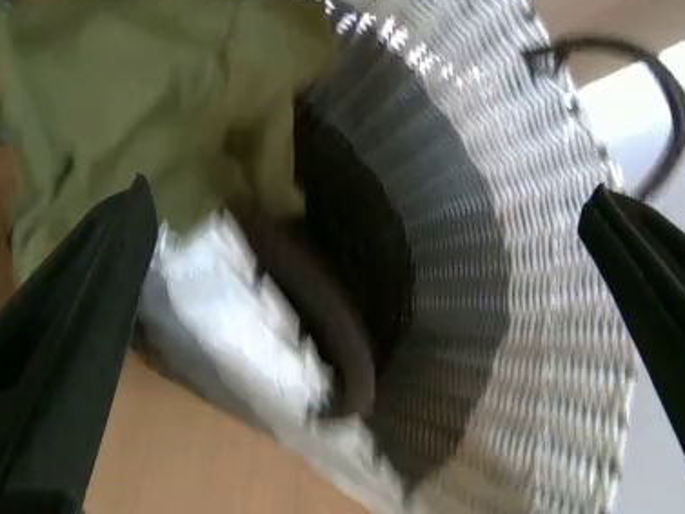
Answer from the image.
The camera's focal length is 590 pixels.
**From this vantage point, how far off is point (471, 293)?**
~23.7 in.

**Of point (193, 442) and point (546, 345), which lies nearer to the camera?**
Point (546, 345).

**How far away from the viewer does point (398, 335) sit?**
~26.7 in.

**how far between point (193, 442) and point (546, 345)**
~16.7 in.

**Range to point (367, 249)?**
~26.6 in.

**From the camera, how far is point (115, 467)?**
~25.5 in.

